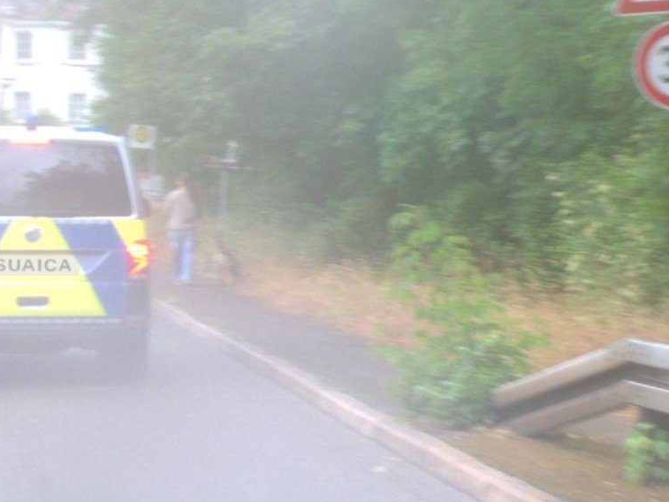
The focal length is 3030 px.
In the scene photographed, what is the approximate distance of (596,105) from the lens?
2853 cm

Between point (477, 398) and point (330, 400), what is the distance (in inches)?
163

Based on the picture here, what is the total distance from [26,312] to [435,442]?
6.45 m

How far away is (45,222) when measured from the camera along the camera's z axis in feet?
73.9

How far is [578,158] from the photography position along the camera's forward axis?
29022 mm

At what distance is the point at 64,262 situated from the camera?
22.5 m

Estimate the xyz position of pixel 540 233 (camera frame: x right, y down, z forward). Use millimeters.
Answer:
(2085, -175, 30559)

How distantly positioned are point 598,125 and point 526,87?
4.14 metres

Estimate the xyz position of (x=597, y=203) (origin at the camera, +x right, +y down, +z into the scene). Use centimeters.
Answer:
(253, -45, 2894)

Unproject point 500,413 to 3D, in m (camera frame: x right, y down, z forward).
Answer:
(0.95, 0.92, 17.34)

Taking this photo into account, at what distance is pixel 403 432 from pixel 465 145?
15216mm

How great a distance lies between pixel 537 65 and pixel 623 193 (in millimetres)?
4134

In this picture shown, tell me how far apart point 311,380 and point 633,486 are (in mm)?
9207

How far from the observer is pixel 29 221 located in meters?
22.5

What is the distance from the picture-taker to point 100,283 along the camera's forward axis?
22335 millimetres

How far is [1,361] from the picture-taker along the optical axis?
884 inches

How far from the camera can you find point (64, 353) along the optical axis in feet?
73.8

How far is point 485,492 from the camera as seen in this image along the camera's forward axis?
14857 mm
